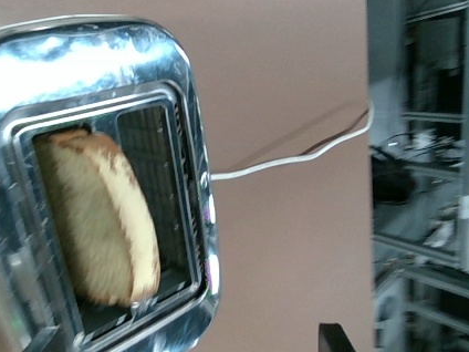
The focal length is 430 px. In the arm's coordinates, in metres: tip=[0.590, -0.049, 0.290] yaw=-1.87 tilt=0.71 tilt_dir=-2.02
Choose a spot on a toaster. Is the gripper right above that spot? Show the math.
Toaster: pixel (112, 75)
Spot straight below the gripper: (60, 239)
Offset right in the picture ≈ 0.033 m
Offset up in the picture ≈ 0.098 m
Picture right, in the arm's axes = (cos(yaw), sin(yaw)) = (cos(-1.87), sin(-1.87)) = (-0.295, -0.956)
Picture up, in the arm's axes = (-sin(yaw), cos(yaw)) = (0.956, -0.295)
Move = offset right × picture right + offset up × picture up = 0.033 × (-0.295, -0.956) + 0.098 × (0.956, -0.295) = (0.084, -0.060) m
Goal = tip + move = (0.590, -0.049) + (0.084, -0.060) = (0.674, -0.109) m
Distance to move = √(0.084² + (-0.060)²) = 0.103 m
Lined up (within 0.02 m)? 0.103 ≥ 0.02, so no
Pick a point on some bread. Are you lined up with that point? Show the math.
Bread: pixel (104, 225)
Spot straight below the gripper: (60, 239)
Offset right in the picture ≈ 0.011 m
Offset up in the picture ≈ 0.017 m
Picture right, in the arm's axes = (cos(yaw), sin(yaw)) = (cos(-1.87), sin(-1.87)) = (-0.295, -0.956)
Picture up, in the arm's axes = (-sin(yaw), cos(yaw)) = (0.956, -0.295)
Move = offset right × picture right + offset up × picture up = 0.011 × (-0.295, -0.956) + 0.017 × (0.956, -0.295) = (0.013, -0.016) m
Goal = tip + move = (0.590, -0.049) + (0.013, -0.016) = (0.603, -0.065) m
Distance to move = √(0.013² + (-0.016)²) = 0.021 m
Lined up (within 0.02 m)? 0.021 ≥ 0.02, so no
